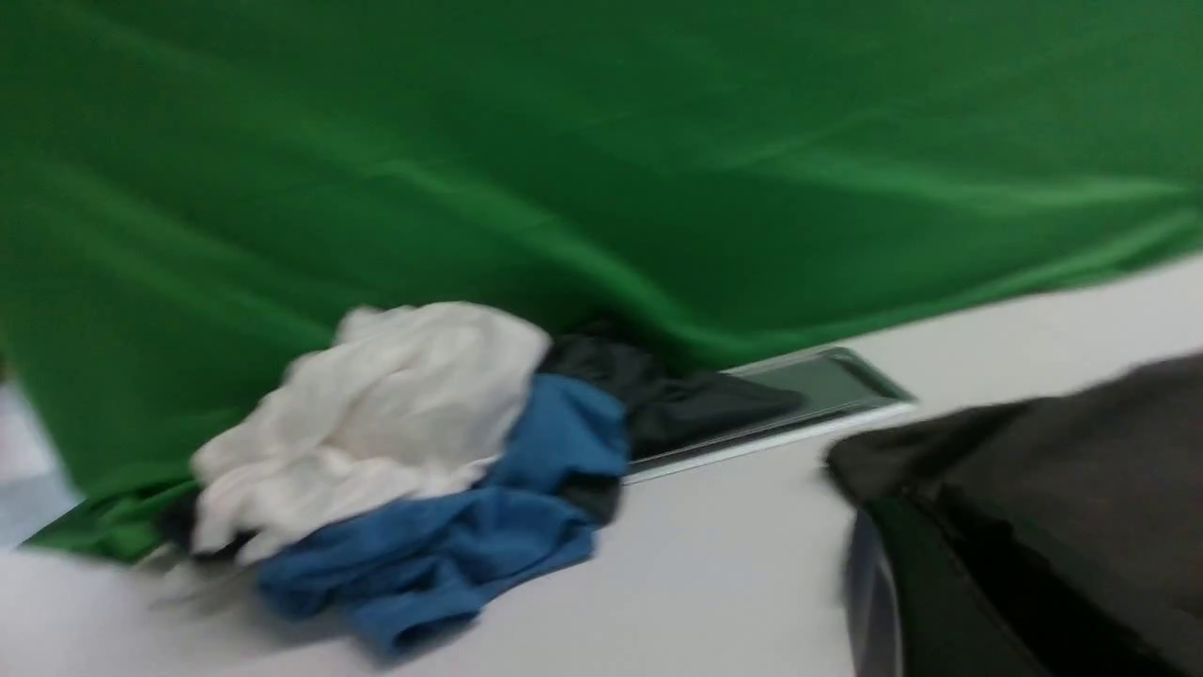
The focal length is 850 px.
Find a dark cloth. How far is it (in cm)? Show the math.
Location: (407, 565)
Opposite edges: (347, 612), (622, 425)
Apparent span = √((622 − 347)² + (612 − 425)²) = 333 px
True span ≈ 20.2 cm
Depth = focal length × true span / apparent span = 850 × 20.2 / 333 = 51.6 cm
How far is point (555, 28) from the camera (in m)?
0.590
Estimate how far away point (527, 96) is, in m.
0.604
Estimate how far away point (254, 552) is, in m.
0.486
